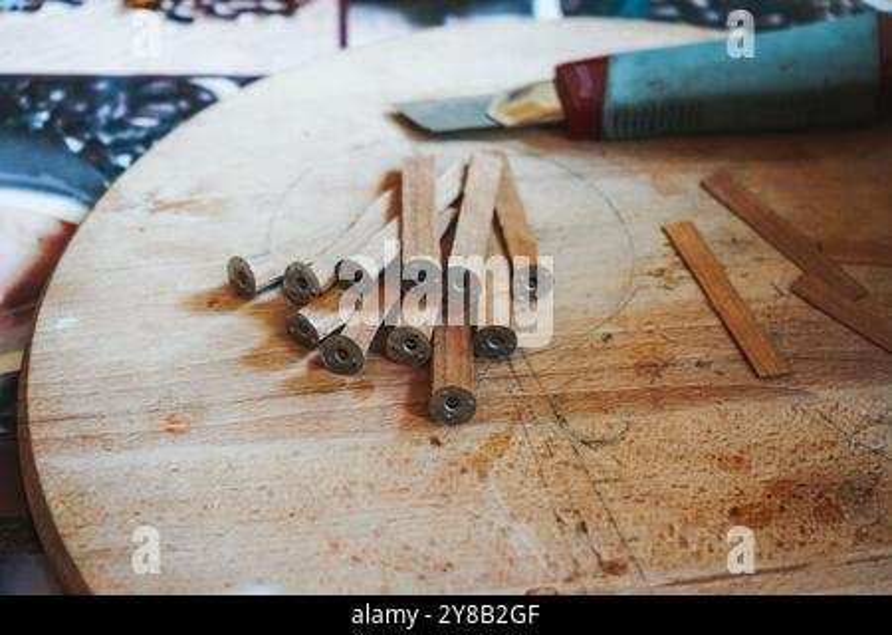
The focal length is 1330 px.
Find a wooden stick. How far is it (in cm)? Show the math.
Location: (355, 241)
Edge pixels: (284, 292), (460, 165)
Size in pixels = √((460 − 284)² + (292 − 165)²) = 217 px
Actual size ≈ 7.5 cm
Depth = focal length × actual size ÷ size in pixels = 1330 × 7.5 ÷ 217 = 46.0 cm
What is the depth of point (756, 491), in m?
0.419
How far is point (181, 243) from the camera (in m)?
0.490
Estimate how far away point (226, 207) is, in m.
0.507
